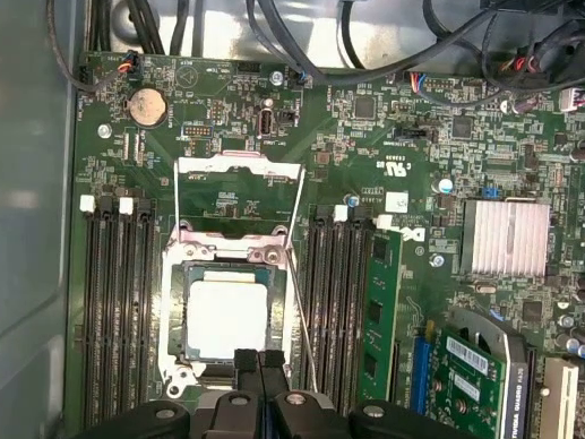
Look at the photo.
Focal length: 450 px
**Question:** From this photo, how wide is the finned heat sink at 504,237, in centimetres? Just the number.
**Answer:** 4.9

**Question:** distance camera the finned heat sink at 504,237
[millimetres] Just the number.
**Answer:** 254

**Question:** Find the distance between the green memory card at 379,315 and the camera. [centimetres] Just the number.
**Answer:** 23.8

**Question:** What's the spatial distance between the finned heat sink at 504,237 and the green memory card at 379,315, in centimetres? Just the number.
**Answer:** 8.8

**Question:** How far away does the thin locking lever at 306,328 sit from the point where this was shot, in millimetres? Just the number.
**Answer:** 257

